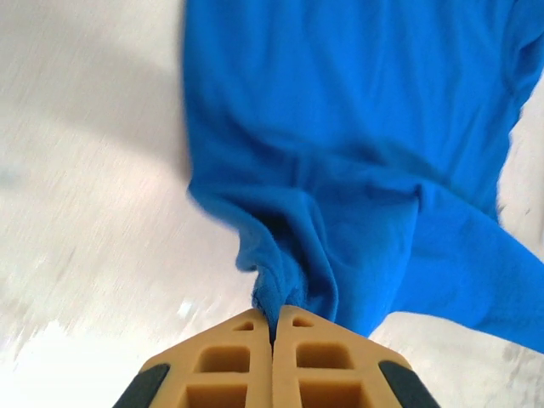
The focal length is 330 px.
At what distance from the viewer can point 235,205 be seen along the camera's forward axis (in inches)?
7.74

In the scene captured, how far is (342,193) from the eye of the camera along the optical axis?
253 millimetres

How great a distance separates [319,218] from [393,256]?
0.06 meters

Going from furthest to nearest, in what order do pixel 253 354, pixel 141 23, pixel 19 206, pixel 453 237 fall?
1. pixel 453 237
2. pixel 141 23
3. pixel 19 206
4. pixel 253 354

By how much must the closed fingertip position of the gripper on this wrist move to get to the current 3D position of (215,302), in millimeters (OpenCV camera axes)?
(-36, 32, 124)

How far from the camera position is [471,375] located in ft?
1.39

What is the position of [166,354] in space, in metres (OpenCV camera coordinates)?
(-0.021, 0.031, 0.068)

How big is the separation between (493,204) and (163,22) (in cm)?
42.8

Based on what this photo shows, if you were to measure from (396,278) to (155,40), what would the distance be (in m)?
0.22

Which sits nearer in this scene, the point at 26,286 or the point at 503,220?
the point at 26,286

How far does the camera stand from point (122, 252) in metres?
0.18

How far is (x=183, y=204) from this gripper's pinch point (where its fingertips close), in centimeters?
12.6

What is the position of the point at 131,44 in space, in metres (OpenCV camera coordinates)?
(-0.076, -0.087, 0.183)

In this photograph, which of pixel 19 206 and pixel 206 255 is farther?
pixel 206 255

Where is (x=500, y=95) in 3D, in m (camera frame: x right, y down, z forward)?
(0.290, -0.133, 0.410)

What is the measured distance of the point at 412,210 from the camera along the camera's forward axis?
0.836 ft

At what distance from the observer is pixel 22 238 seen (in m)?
0.16

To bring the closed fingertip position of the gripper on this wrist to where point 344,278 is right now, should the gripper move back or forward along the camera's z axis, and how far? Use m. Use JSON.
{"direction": "forward", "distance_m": 0.105}

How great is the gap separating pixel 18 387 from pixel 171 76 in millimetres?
181

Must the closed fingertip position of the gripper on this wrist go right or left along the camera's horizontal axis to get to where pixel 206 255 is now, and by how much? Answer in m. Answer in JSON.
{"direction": "left", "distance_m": 0.040}

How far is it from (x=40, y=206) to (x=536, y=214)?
65.1 centimetres

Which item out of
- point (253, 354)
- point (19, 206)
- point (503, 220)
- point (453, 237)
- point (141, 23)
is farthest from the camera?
point (503, 220)

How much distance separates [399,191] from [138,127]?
19.3 centimetres

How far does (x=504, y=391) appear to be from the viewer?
1.582ft

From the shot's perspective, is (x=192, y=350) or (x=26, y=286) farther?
(x=26, y=286)

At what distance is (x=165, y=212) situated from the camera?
0.20 m

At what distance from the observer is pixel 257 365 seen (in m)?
0.06
